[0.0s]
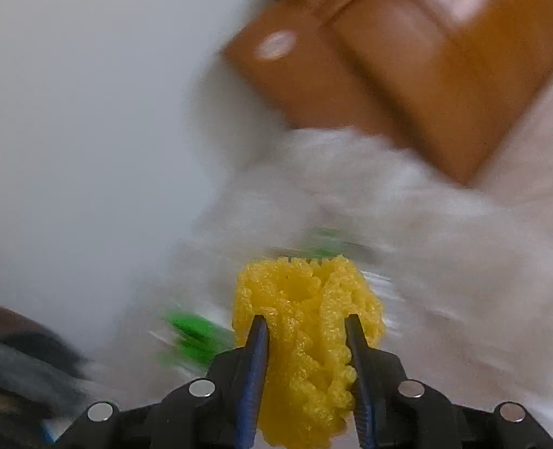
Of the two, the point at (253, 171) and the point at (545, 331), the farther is the point at (253, 171).
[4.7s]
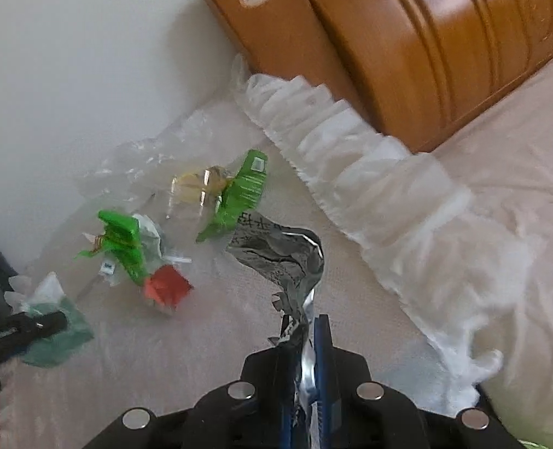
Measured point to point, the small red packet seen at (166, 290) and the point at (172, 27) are 49.0 cm apart.
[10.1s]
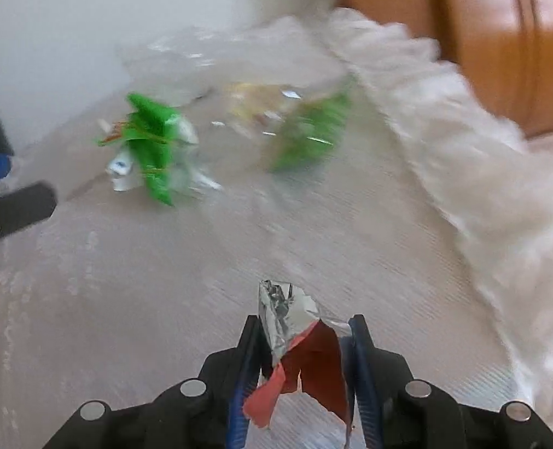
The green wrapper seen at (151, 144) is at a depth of 24.5 cm.
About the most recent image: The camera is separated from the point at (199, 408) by 6.8 cm.
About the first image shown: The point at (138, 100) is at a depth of 53.6 cm.
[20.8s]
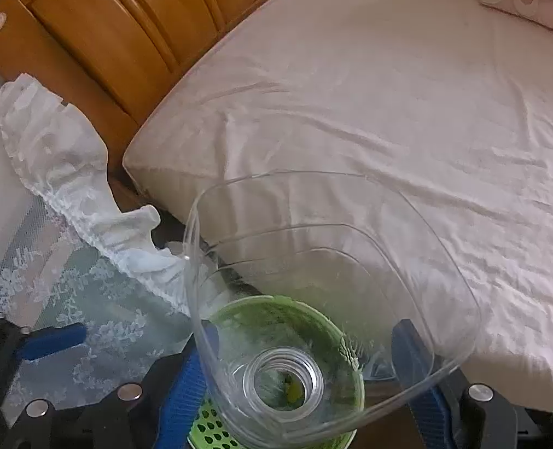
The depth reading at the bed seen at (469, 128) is 51.4 cm.
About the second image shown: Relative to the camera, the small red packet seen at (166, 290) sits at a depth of 30.7 cm.
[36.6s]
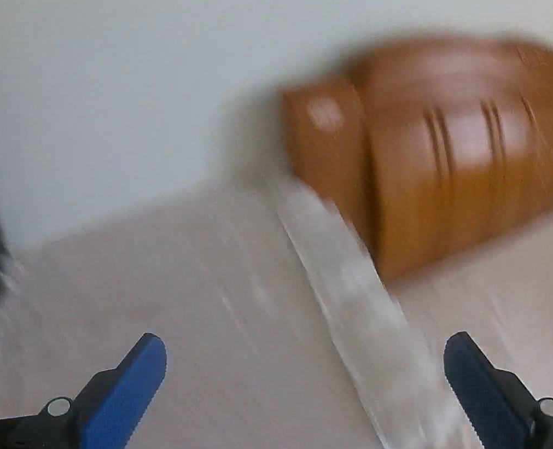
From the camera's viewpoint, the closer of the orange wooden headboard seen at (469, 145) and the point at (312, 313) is the point at (312, 313).
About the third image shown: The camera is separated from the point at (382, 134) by 26.4 cm.
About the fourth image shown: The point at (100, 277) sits 35.7 cm from the camera.
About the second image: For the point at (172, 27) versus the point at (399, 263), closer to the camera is the point at (399, 263).
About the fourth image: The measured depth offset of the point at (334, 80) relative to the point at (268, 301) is 18.9 cm.
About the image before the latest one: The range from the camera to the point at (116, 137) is 75.5 cm.
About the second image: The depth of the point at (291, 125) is 40.0 cm.
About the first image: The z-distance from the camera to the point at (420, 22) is 46.3 cm.
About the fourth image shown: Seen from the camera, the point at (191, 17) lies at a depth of 73.5 cm.
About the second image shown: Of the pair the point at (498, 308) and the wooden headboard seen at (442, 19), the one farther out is the wooden headboard seen at (442, 19).
